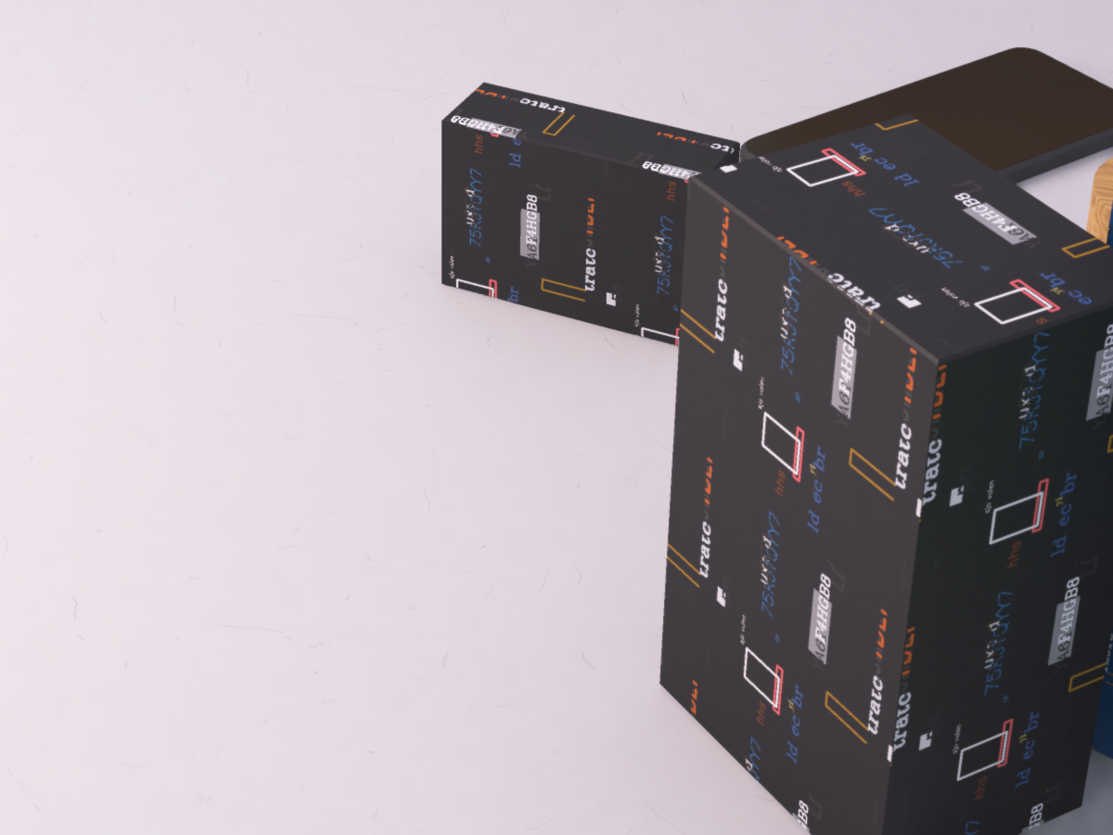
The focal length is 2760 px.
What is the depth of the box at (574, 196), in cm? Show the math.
Actual span ≈ 6.9 cm
Endpoints: (545, 311), (598, 109)
Apparent span = √((598 − 545)² + (311 − 109)²) = 209 px
Depth = focal length × actual span / apparent span = 2760 × 6.9 / 209 = 91.1 cm
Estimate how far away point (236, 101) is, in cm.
103.1
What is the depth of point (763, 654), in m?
0.70
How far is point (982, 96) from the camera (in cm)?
103.1
